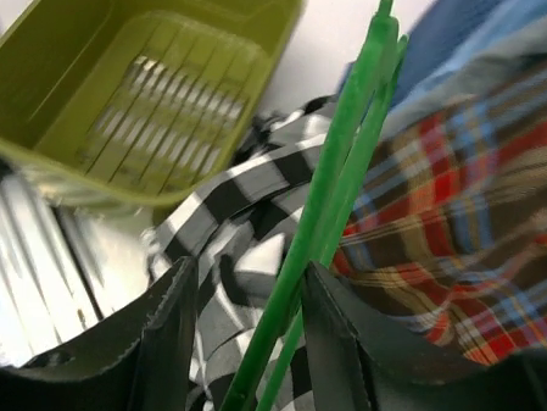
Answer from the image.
[request] So how far away from us is the check shirt at pixel <227, 225> in this picture (cm)? Answer in JSON.
[reply] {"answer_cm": 41.0}
[request] Is the camera closer to the spot at <7, 177> than to the spot at <441, 156>? Answer in JSON.
[reply] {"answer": false}
[request] How far is the spot at <178, 404> from where the picture was taken (cm)? Answer in JSON.
[reply] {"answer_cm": 10.4}
[request] Give me the range from the camera to the spot at <385, 153>. I need it in cm. Answer in JSON.
[reply] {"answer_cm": 33.8}
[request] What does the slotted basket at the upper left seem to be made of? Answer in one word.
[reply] Plastic
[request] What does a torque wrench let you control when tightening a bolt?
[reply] How much turning force is applied
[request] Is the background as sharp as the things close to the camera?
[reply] No, the background is blurrier than the things close to the camera.
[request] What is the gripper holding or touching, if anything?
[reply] It has a thin green plastic object, which looks like a clothes hanger, between its fingers.
